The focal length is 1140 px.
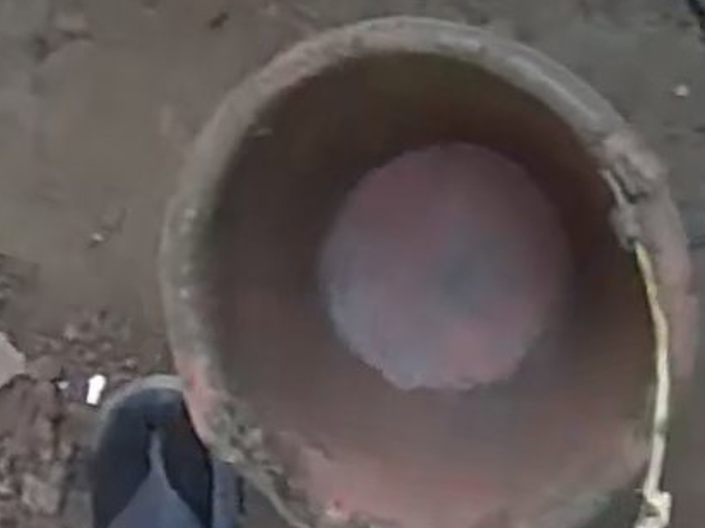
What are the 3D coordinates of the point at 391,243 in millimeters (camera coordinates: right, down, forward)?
(28, -14, 798)

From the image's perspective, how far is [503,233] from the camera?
770 mm

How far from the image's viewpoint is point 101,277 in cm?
85.8

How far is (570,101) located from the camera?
59.2 cm

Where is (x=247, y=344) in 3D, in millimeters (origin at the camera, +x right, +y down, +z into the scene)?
(-60, 47, 667)

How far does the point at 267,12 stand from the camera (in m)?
0.826

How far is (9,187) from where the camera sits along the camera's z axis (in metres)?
0.871

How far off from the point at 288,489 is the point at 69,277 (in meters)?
0.320

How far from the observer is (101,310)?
33.95 inches

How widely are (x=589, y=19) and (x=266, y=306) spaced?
1.005 feet

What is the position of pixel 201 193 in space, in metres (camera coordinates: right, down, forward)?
(-0.081, -0.038, 0.629)

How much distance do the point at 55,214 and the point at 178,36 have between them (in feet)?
0.526

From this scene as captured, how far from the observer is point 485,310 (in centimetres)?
78.4

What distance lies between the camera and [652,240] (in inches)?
22.91

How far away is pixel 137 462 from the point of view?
0.813m

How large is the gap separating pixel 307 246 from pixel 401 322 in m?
0.125
